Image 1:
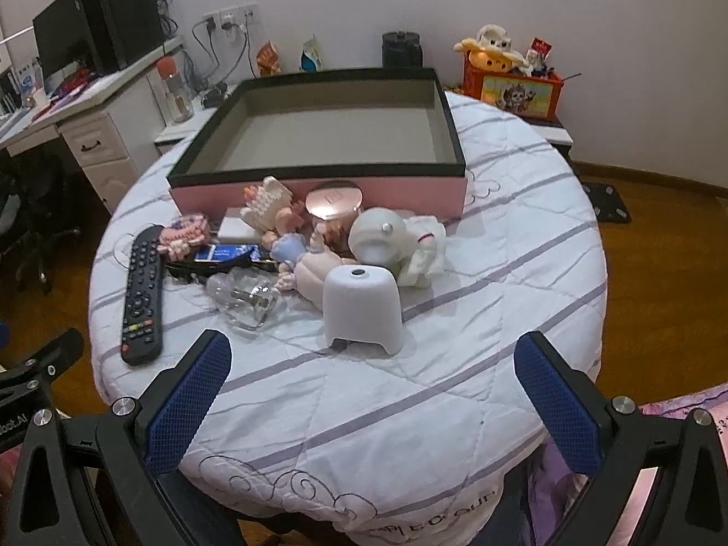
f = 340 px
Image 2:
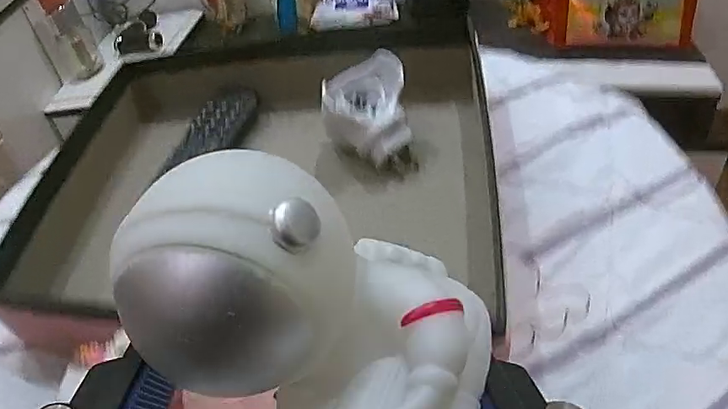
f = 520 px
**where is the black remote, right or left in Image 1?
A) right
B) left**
B)

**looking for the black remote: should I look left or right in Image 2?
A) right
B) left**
B)

